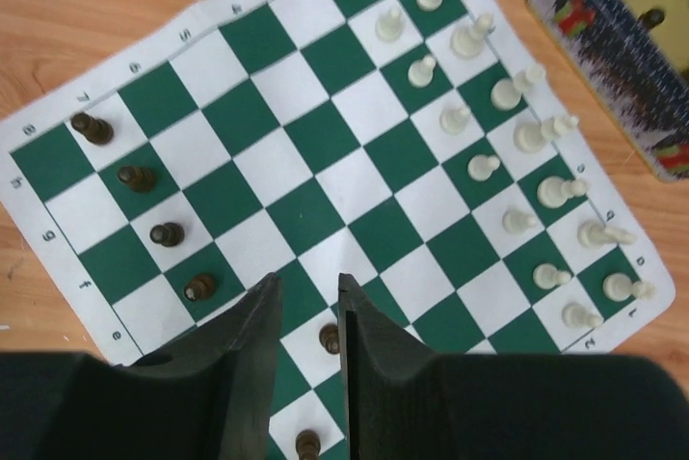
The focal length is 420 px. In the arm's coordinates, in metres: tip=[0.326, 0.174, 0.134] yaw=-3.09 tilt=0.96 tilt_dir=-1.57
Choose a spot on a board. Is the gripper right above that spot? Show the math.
Board: pixel (259, 101)
Where the gripper would land: (304, 276)
Error right in the picture: about -0.028 m
Error up in the picture: about 0.111 m
Picture right, in the arm's axes = (cos(yaw), sin(yaw)) = (cos(-3.09), sin(-3.09)) = (-0.999, -0.052)
Picture up, in the arm's axes = (-sin(yaw), cos(yaw)) = (0.052, -0.999)
Move = error right * picture right + error up * picture up = -0.028 * (-0.999, -0.052) + 0.111 * (0.052, -0.999) = (0.034, -0.109) m
New position = tip + move = (0.326, 0.174) + (0.034, -0.109) = (0.360, 0.065) m
Length of the move = sqrt(0.034^2 + (-0.109)^2) = 0.114 m
Lined up (within 0.02 m)? 0.114 >= 0.02, so no
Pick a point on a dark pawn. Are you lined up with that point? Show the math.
Dark pawn: pixel (95, 129)
Where the gripper would land: (304, 276)
Error right in the picture: about -0.121 m
Error up in the picture: about 0.085 m
Picture right, in the arm's axes = (cos(yaw), sin(yaw)) = (cos(-3.09), sin(-3.09)) = (-0.999, -0.052)
Picture up, in the arm's axes = (-sin(yaw), cos(yaw)) = (0.052, -0.999)
Move = error right * picture right + error up * picture up = -0.121 * (-0.999, -0.052) + 0.085 * (0.052, -0.999) = (0.125, -0.079) m
New position = tip + move = (0.326, 0.174) + (0.125, -0.079) = (0.451, 0.095) m
Length of the move = sqrt(0.125^2 + (-0.079)^2) = 0.148 m
Lined up (within 0.02 m)? 0.148 >= 0.02, so no
